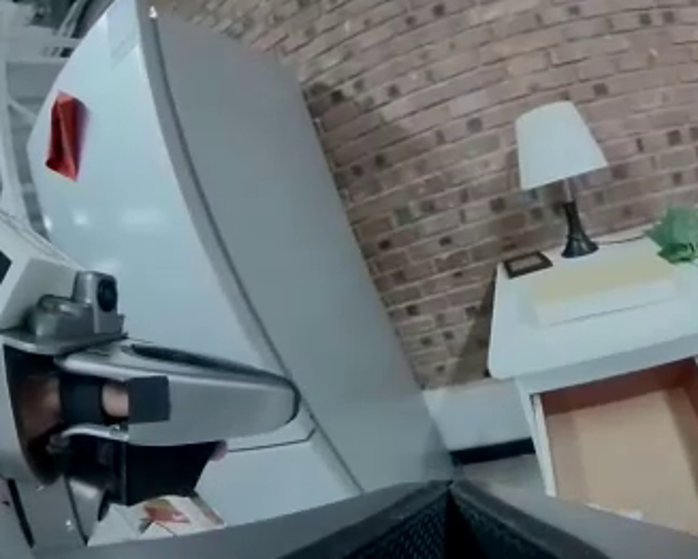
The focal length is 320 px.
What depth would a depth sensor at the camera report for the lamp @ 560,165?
approximately 563 millimetres
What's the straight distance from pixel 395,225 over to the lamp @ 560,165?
approximately 511 millimetres
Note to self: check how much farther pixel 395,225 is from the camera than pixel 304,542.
approximately 913 millimetres
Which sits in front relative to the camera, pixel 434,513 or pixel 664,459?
pixel 434,513
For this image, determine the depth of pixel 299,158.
approximately 817 millimetres
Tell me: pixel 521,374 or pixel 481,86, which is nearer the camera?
pixel 521,374
